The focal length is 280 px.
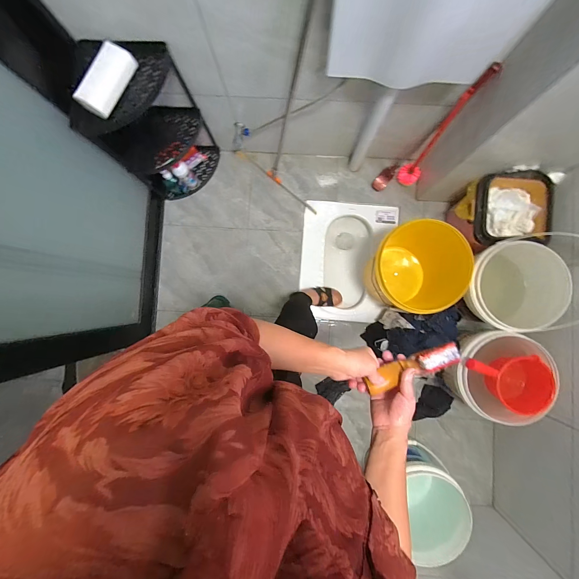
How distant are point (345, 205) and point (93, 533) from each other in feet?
4.358

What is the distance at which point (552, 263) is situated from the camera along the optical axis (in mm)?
897

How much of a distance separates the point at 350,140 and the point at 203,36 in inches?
25.69

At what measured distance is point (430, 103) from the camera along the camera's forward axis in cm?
98.3

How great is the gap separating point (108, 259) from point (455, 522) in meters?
1.473

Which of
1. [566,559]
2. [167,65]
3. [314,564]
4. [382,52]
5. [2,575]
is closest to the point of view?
[2,575]

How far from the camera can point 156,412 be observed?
127mm

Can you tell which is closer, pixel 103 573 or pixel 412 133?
pixel 103 573

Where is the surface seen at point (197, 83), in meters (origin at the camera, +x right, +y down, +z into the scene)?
(-0.298, -0.664, 0.896)

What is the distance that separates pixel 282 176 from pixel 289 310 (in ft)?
2.186

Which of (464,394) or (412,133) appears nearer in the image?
(464,394)

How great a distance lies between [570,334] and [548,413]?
26.3cm

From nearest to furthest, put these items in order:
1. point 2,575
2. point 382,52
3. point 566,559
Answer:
point 2,575, point 382,52, point 566,559

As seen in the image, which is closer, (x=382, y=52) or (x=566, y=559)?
(x=382, y=52)

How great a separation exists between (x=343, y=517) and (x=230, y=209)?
124.5cm

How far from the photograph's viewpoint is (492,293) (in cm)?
118.4

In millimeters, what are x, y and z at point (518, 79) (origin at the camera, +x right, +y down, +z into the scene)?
(618, -568, 749)

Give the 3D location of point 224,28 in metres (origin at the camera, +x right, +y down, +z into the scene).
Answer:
(-0.174, -0.701, 0.746)

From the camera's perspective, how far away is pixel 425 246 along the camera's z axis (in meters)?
1.057

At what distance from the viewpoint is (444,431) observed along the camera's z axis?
3.930ft

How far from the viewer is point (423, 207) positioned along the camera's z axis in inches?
48.21

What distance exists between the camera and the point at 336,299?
3.950ft

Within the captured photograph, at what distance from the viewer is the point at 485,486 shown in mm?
1157
